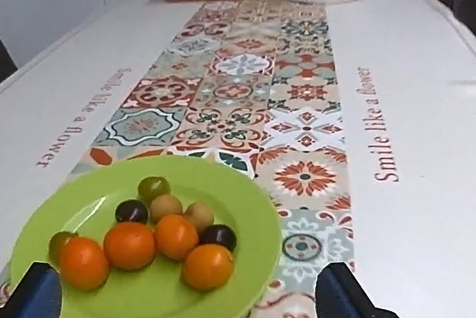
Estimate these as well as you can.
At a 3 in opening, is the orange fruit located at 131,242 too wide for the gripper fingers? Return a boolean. False
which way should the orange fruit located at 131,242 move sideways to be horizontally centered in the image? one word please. right
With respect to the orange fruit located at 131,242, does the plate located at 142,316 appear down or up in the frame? down
